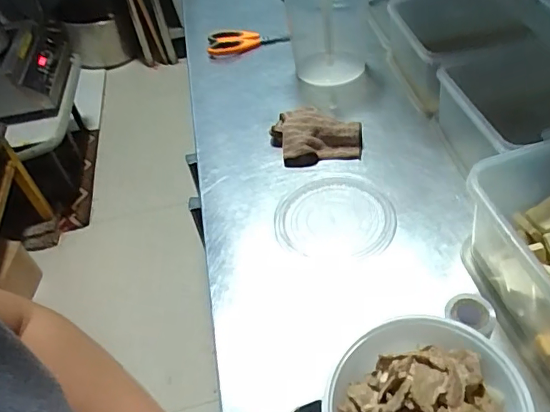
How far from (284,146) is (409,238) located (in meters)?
0.26

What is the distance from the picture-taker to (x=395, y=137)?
0.81 m

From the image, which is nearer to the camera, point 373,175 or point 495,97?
point 373,175

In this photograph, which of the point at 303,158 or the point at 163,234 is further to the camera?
the point at 163,234

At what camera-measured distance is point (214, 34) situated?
3.603ft

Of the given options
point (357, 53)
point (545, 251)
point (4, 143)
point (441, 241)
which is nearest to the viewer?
point (545, 251)

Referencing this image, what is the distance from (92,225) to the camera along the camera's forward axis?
1.88m

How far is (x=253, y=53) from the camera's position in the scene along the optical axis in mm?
1045

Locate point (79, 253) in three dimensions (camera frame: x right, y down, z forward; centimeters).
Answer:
(-70.4, 17.3, 186.7)

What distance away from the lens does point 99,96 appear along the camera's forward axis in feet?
8.02

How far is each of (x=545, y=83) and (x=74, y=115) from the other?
75.26 inches

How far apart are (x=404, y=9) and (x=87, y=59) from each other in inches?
74.84

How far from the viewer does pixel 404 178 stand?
2.407ft

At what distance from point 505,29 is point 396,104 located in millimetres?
245

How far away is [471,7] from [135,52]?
6.489 ft

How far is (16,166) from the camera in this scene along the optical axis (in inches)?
65.57

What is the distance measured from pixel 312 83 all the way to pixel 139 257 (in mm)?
1159

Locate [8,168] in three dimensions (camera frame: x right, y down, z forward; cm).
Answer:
(-83.6, -12.1, 164.4)

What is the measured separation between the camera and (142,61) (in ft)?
8.40

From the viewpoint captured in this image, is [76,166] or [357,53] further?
[76,166]

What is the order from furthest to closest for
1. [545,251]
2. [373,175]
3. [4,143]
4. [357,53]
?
[4,143], [357,53], [373,175], [545,251]

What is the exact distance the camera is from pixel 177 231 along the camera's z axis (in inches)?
74.16

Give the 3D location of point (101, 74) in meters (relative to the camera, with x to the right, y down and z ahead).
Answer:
(-0.828, -0.637, 2.465)
